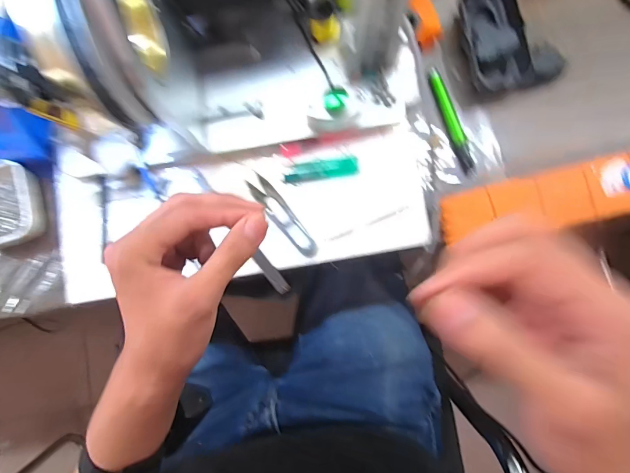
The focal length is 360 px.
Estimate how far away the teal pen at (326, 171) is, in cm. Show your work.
Edges: (283, 174), (358, 163)
Physical size across the line of sight ≈ 7.7 cm
Apparent size = √((358 - 283)² + (174 - 163)²) = 76 px
Distance = focal length × physical size / apparent size = 360 × 7.7 / 76 = 36.5 cm
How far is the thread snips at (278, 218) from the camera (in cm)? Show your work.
Edges: (252, 173), (316, 253)
Physical size across the line of sight ≈ 10.4 cm
Apparent size = √((316 - 252)² + (253 - 173)²) = 102 px
Distance = focal length × physical size / apparent size = 360 × 10.4 / 102 = 36.7 cm
